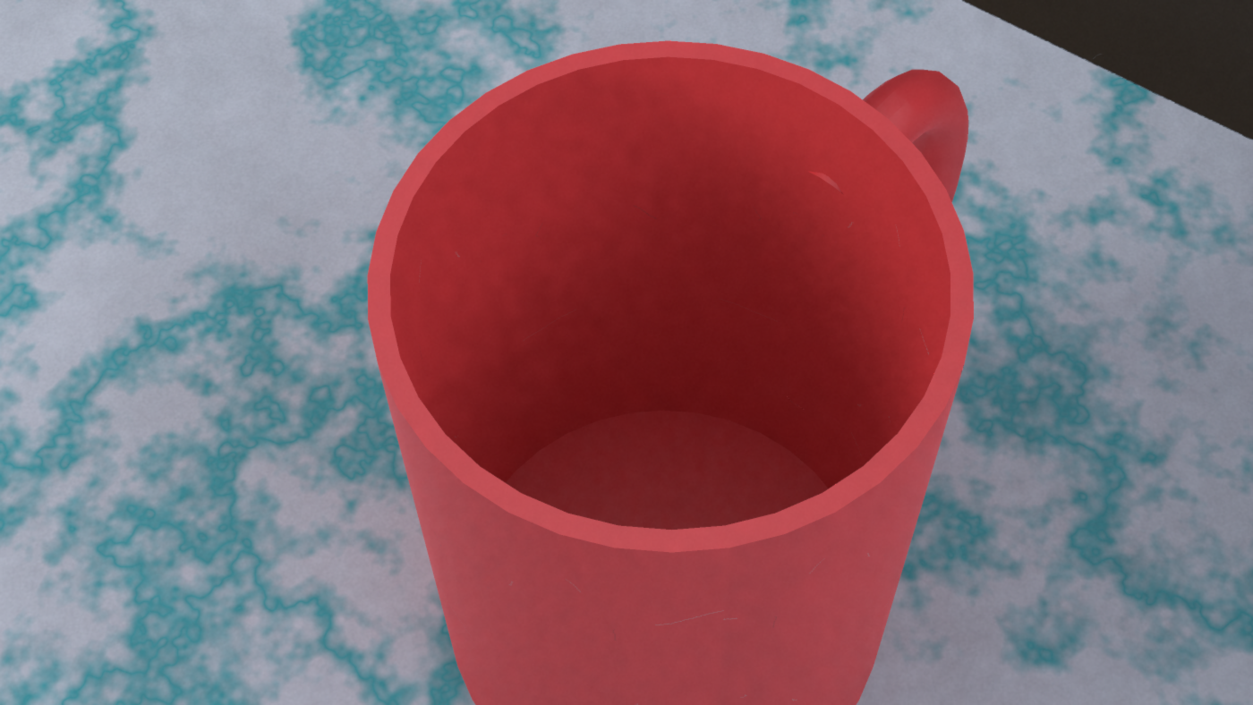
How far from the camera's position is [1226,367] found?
0.35 m

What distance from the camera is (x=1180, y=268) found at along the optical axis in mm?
365

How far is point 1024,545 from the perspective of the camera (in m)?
0.33

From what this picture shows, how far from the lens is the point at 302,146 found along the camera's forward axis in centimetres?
38.4

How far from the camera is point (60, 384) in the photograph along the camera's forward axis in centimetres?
35.5

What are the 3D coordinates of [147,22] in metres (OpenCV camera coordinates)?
(-0.108, -0.075, 0.402)

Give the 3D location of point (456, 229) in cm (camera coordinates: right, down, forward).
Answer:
(-2.5, -1.8, 26.2)

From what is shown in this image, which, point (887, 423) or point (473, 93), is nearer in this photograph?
point (887, 423)

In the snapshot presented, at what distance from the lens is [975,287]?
1.193ft

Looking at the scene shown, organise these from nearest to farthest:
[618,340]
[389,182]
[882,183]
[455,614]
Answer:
[882,183]
[455,614]
[618,340]
[389,182]

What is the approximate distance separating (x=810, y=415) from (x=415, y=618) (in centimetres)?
8.2

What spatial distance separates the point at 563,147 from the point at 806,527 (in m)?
0.08

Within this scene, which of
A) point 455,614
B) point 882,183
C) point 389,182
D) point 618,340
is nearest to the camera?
point 882,183

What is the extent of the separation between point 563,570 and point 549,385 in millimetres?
100

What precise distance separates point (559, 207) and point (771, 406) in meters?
0.07

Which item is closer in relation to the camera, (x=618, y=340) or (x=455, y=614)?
(x=455, y=614)

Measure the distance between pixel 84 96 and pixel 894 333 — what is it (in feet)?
0.68

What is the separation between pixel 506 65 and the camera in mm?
395

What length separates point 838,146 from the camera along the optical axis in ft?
0.84

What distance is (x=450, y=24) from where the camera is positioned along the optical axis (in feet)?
1.31

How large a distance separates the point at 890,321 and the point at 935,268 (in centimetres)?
2.9

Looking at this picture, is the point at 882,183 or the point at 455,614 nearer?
the point at 882,183

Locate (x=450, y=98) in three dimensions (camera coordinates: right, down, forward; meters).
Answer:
(-0.039, -0.056, 0.390)
